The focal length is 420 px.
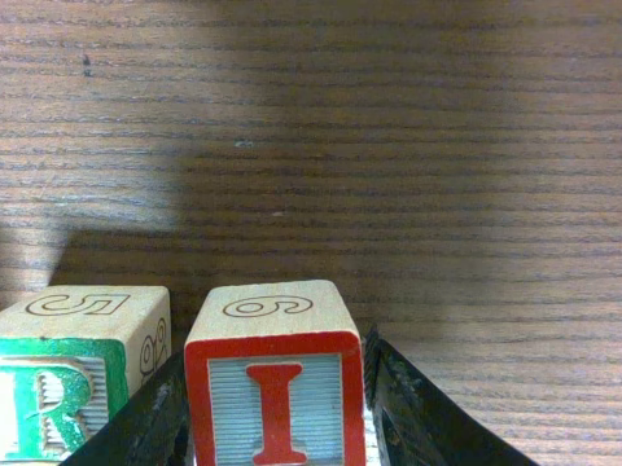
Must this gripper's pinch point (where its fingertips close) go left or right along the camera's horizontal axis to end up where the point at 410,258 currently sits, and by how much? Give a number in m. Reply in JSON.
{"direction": "right", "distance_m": 0.032}

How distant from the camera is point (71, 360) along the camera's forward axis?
2.65 inches

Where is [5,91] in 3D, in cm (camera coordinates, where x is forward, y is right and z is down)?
(8.7, -6.8, -3.2)

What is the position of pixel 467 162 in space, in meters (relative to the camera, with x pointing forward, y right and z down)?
(0.099, 0.035, -0.016)

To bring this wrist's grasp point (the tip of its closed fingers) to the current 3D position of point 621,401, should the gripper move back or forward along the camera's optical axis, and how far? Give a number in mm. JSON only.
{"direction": "forward", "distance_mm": 17}

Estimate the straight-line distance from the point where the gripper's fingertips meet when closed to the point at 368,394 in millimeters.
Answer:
24

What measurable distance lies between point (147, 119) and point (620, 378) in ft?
0.425

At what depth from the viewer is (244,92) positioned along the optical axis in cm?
9.2

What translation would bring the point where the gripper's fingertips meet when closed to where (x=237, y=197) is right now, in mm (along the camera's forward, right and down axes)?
(1, -7, -43)

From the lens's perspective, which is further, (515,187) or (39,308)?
(515,187)

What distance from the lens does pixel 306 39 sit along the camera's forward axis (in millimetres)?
91

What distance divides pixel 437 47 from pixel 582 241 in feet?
0.185

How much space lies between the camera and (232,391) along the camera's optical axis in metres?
0.070

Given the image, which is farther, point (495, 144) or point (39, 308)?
point (495, 144)

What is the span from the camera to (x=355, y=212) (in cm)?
9.8

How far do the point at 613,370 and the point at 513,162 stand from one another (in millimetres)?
58

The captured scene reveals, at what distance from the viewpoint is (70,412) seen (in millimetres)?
69

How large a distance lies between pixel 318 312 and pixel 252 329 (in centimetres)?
1.3

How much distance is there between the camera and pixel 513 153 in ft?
0.326

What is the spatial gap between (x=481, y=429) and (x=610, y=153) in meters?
0.074

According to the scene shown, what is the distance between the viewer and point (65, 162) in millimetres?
90

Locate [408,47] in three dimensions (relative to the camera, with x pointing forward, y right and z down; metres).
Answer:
(0.093, 0.021, -0.041)

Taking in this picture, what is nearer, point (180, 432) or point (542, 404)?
point (180, 432)

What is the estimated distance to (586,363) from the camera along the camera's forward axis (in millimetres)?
109

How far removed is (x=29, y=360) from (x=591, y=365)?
12.4 centimetres
